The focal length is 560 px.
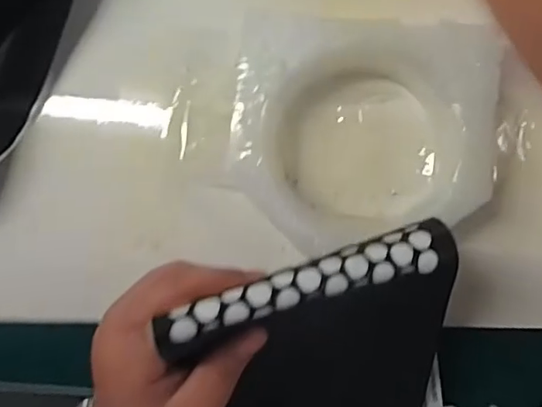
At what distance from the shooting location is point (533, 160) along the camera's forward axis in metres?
0.32

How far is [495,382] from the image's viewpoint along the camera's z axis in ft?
1.16

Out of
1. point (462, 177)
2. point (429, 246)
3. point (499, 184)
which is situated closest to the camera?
point (429, 246)

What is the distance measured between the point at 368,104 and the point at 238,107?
8.5 cm

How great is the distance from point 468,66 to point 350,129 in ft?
0.26

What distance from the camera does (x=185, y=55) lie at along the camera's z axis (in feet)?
1.13

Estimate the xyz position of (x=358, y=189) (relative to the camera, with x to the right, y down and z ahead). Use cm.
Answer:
(5.5, -0.9, 34.1)

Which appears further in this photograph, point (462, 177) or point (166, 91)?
point (166, 91)

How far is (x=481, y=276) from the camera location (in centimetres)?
33.3

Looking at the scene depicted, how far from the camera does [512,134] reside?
1.065ft

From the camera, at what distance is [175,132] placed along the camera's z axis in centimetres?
34.2

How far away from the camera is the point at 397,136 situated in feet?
1.11

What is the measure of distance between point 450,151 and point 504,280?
87 mm

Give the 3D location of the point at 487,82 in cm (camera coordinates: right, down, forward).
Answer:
(12.4, -6.9, 30.3)

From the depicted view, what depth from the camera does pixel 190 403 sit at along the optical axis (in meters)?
0.27

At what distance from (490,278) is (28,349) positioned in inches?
12.40

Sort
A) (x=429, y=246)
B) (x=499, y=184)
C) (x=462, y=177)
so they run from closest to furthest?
(x=429, y=246), (x=462, y=177), (x=499, y=184)

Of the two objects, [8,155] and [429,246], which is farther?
[8,155]

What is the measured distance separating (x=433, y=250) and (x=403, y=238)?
0.047ft

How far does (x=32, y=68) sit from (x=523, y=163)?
295mm

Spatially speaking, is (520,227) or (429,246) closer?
(429,246)

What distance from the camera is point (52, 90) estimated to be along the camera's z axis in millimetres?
344

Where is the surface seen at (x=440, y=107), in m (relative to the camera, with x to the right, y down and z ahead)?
(0.099, -0.056, 0.312)
